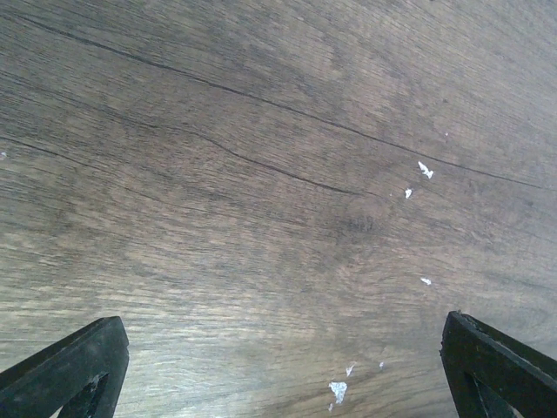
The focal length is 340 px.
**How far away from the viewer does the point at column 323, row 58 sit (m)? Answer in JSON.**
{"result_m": 0.168}

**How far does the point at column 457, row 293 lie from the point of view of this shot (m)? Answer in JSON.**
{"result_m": 0.234}

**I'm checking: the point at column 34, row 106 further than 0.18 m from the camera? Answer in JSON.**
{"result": false}

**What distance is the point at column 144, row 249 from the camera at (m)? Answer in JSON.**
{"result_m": 0.139}

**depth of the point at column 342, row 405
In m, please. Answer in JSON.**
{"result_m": 0.196}

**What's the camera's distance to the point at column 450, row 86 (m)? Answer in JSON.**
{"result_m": 0.212}

